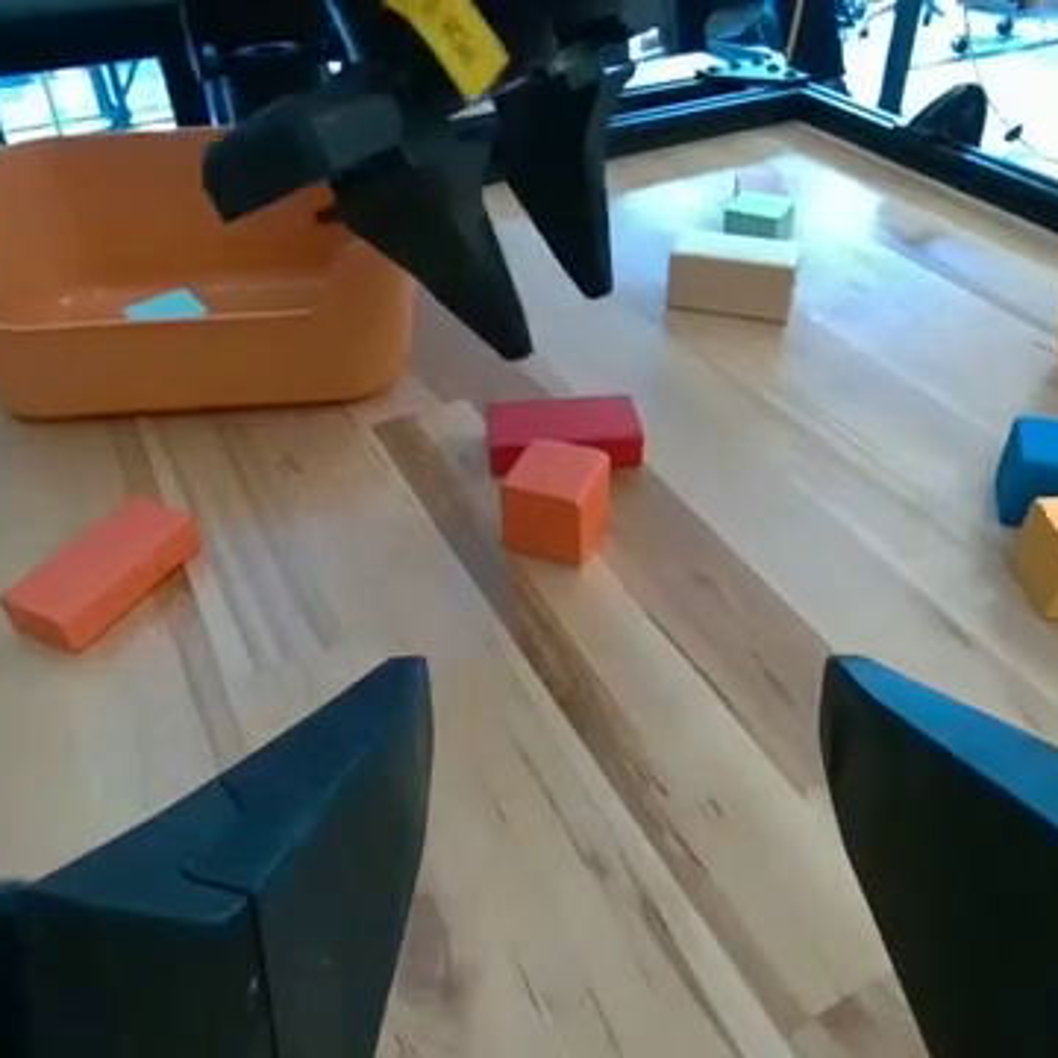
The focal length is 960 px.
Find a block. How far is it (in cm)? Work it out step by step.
Position in the image: (565, 433)
Endpoints: (486, 437), (641, 430)
Size in the image = sqrt((641 - 486)^2 + (437 - 430)^2) = 155 px
Actual size ≈ 6.0 cm
Depth = focal length * actual size / size in the image = 960 * 6.0 / 155 = 37.2 cm
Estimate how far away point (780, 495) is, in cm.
36.5
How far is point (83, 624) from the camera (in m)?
0.306
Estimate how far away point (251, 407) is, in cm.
41.8
